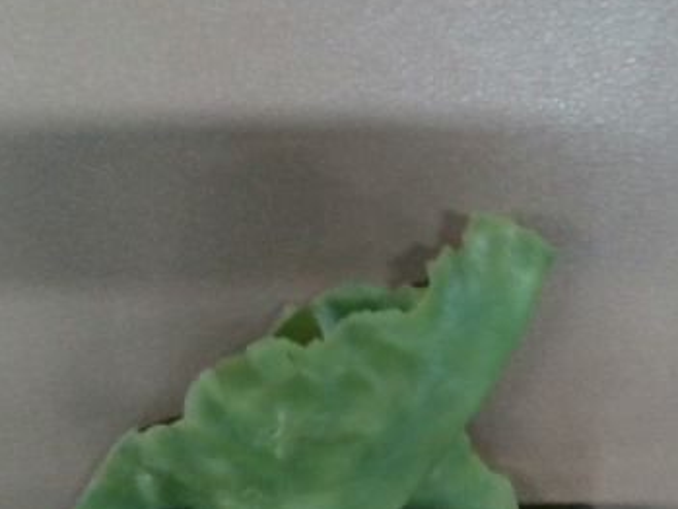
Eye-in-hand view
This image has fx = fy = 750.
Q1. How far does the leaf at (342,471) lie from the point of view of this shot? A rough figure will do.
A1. 13 centimetres

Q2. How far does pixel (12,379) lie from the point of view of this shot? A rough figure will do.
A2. 15 centimetres

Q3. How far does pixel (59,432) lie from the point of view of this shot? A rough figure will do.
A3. 15 centimetres

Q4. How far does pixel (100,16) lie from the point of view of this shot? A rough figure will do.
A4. 14 centimetres

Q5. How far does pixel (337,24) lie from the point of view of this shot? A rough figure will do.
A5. 13 centimetres

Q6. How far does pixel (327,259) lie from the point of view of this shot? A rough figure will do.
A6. 14 centimetres

